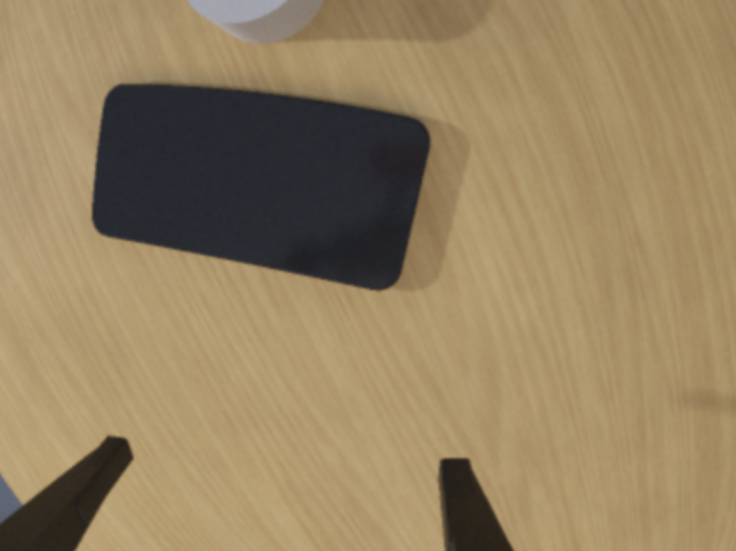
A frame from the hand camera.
Input: Does the camera see the spot at x=597, y=527 from a shorter distance than the spot at x=277, y=134? Answer yes or no.
Output: No.
Input: Does the camera see the phone @ x=261, y=180 from a shorter distance than the spot at x=567, y=543? Answer yes or no.
Output: Yes.
Input: Tell me the distance from the viewpoint to the spot at x=497, y=80. Reply in plain English.
Output: Maybe 16.4 centimeters.
Input: Guess how far the spot at x=550, y=62 is from the lens. Reply in plain English.
Output: 16.0 centimeters.
